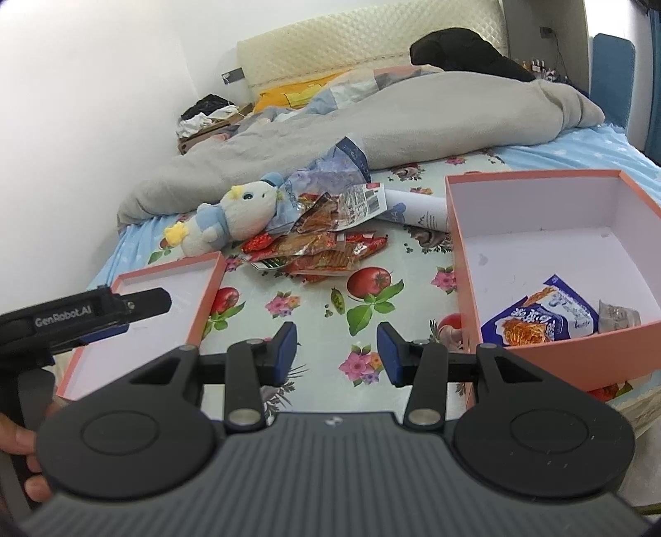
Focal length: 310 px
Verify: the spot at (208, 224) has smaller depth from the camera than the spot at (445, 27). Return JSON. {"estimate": true}
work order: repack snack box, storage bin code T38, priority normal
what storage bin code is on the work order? the storage bin code is T38.
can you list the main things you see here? bed, blanket, pillow, plush toy, snack packets, open box, box lid, gripper
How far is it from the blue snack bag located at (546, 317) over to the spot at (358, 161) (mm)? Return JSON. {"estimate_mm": 450}
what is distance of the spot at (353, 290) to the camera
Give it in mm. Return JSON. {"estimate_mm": 458}
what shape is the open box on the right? rectangular
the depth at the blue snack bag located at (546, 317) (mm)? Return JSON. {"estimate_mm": 289}
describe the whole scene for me a black gripper is held in front of a bed with a grey blanket bunched up near the headboard. a fruit and flower patterned cloth is spread in front, with a plush toy and some snack packets on it. an open pink-edged box with a couple of packets inside sits on the right, and what looks like its lid is on the left.
